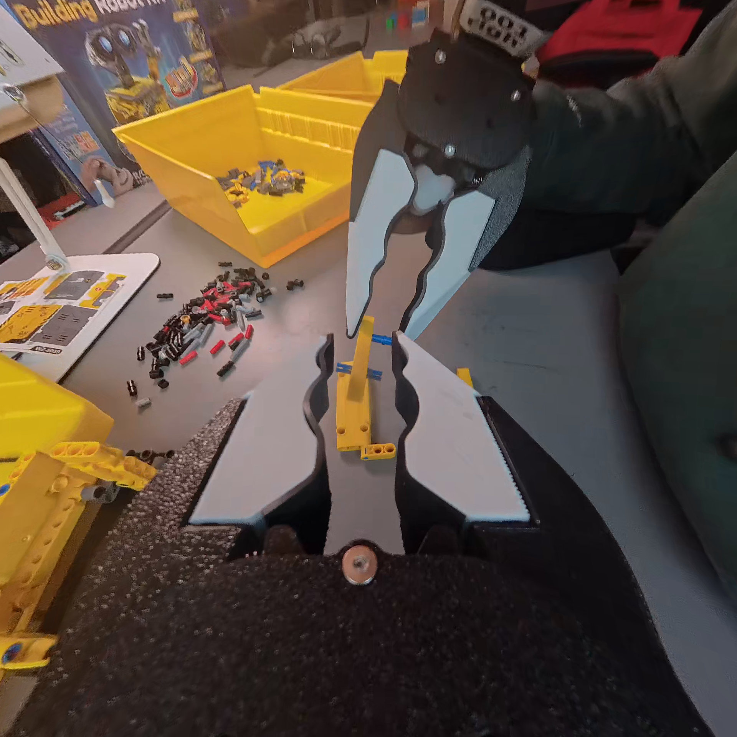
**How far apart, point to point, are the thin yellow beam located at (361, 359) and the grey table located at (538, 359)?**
6.2 in

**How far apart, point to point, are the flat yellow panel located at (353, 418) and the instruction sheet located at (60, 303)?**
14.1 in

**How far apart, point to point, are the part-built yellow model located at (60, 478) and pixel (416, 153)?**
10.2 in

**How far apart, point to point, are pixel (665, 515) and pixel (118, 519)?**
12.1 in

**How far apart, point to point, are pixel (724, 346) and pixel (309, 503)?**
8.7 in

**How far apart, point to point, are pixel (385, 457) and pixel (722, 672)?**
6.8 in

